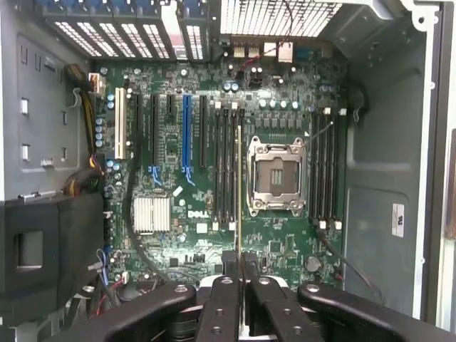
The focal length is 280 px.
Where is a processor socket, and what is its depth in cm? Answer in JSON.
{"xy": [276, 165], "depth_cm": 36.3}
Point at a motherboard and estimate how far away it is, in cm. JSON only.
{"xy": [224, 192], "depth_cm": 36.3}
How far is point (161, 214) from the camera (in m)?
0.357
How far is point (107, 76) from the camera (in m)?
0.353
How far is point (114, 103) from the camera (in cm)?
34.9
